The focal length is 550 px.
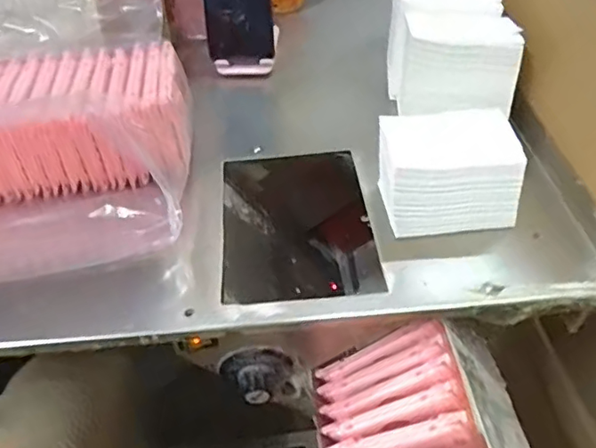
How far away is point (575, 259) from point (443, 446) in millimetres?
191

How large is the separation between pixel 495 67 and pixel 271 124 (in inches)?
9.92

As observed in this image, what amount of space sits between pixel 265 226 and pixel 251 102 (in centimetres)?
15.6

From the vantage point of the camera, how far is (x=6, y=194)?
48.4 centimetres

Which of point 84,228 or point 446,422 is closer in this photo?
point 446,422

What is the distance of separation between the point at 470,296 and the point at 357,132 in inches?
12.02

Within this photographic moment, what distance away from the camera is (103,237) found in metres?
0.47

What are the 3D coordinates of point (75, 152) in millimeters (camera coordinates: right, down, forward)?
(-186, -60, 466)

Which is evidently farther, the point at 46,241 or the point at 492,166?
the point at 46,241

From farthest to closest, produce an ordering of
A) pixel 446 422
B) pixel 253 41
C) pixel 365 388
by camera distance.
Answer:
pixel 253 41, pixel 365 388, pixel 446 422

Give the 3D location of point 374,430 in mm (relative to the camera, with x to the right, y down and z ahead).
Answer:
(58, 155, 420)

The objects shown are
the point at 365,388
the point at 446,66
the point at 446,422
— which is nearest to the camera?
the point at 446,422

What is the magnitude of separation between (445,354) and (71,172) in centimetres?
34.5

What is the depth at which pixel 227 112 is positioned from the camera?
617 millimetres

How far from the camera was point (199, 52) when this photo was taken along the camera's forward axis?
0.68 metres

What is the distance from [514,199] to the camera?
430mm

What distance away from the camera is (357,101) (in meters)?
0.66

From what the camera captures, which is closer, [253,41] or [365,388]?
[365,388]

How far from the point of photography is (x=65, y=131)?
442mm

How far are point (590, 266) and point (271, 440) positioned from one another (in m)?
0.73

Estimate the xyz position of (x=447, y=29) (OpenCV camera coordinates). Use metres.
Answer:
(0.136, -0.177, 0.494)

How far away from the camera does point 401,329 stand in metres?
0.45

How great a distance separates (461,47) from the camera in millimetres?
485
